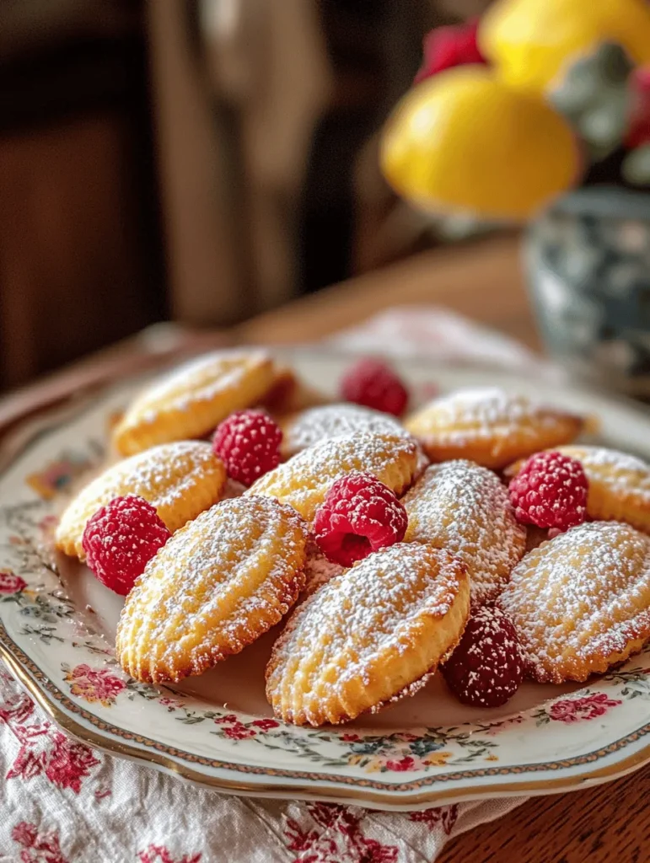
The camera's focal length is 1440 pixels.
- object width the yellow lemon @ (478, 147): 0.070 metres
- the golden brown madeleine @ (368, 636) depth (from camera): 0.370 metres
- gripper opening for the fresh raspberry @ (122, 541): 0.021 metres
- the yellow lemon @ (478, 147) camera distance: 0.500 metres
